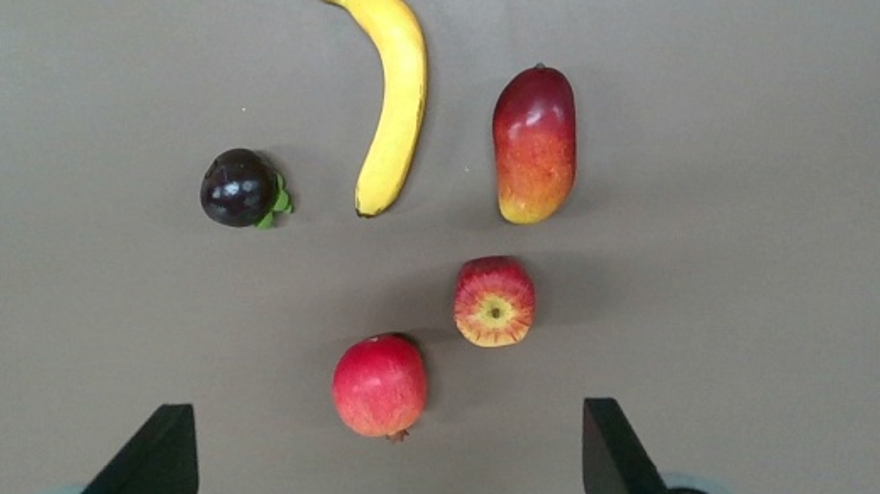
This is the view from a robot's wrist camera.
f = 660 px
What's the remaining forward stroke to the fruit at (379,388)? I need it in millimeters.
335 mm more.
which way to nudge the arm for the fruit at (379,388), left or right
Left, that's it.
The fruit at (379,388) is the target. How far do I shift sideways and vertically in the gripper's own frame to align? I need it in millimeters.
Go 33 mm left and 139 mm down.
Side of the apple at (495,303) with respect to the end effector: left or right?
Right, that's it.
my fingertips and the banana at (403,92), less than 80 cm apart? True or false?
True.
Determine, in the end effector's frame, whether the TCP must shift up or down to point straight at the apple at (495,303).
It's down.
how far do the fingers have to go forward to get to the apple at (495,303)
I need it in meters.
0.328 m.
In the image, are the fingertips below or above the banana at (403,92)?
The fingertips appear below the banana at (403,92) in the image.
